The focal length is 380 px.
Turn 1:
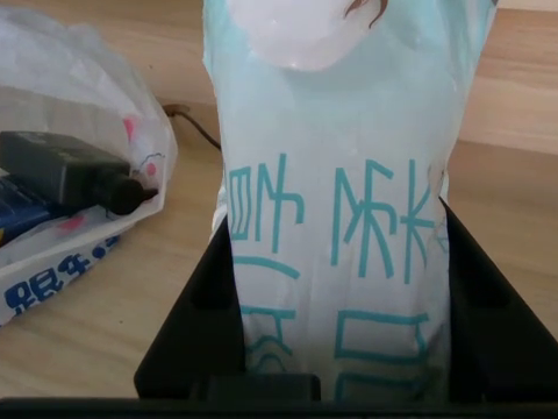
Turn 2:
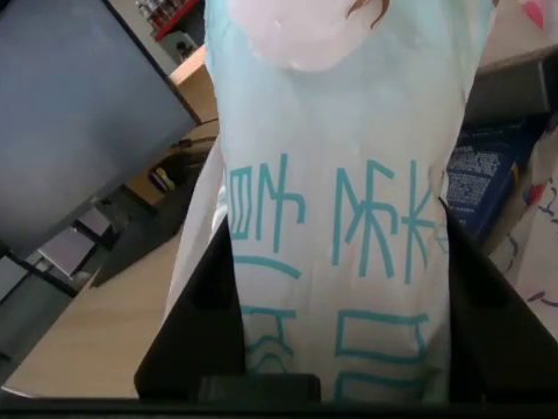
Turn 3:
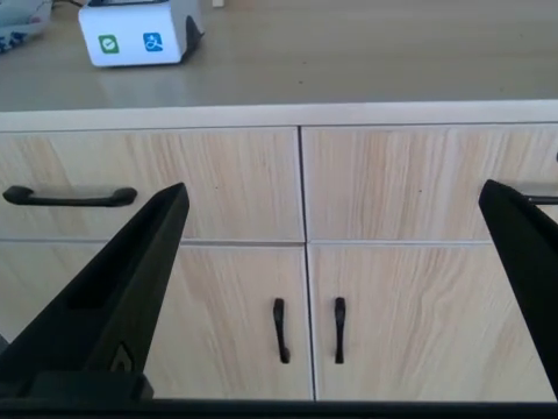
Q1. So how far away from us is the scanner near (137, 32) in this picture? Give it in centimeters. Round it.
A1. About 37 cm

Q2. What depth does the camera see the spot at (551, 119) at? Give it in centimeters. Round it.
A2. About 27 cm

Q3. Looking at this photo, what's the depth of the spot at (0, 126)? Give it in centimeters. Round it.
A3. About 33 cm

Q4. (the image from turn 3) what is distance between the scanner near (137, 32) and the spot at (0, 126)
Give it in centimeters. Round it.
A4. About 14 cm

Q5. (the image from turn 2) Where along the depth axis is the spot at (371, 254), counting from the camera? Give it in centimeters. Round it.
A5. About 8 cm

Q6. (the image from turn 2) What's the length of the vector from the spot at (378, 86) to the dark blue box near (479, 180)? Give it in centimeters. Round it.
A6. About 16 cm

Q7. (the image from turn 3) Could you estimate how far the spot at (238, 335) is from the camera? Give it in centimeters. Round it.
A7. About 50 cm

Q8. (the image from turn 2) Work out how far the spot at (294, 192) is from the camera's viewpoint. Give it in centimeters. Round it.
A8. About 8 cm

